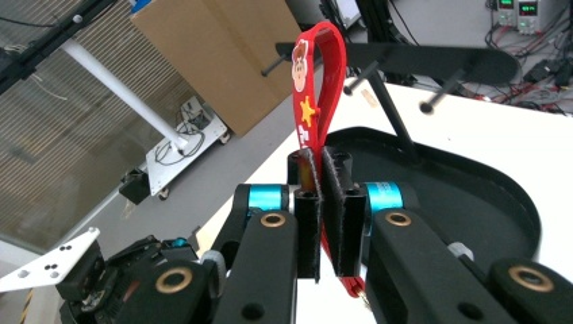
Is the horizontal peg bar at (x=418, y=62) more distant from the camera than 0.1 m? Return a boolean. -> True
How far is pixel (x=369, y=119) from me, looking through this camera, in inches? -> About 19.1 in.
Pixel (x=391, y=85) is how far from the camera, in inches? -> About 20.3 in.
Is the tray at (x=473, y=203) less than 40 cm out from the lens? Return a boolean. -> True
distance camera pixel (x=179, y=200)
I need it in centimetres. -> About 182.8 cm.
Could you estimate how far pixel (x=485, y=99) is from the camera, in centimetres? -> About 111.5 cm.
